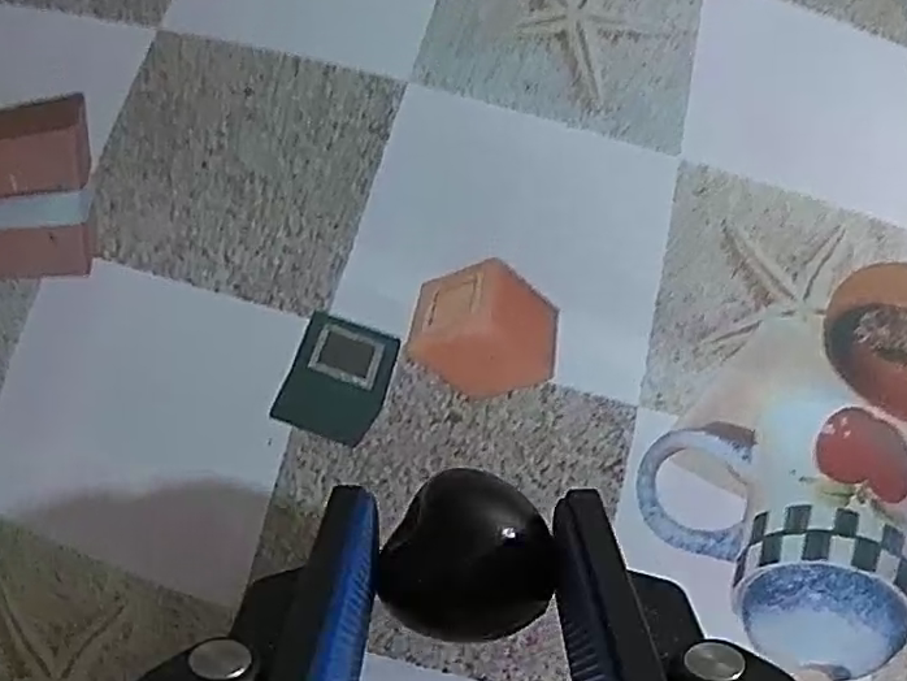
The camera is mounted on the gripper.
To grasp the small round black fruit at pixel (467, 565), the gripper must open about 1 inch.
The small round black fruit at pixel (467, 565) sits 4 inches from the camera.
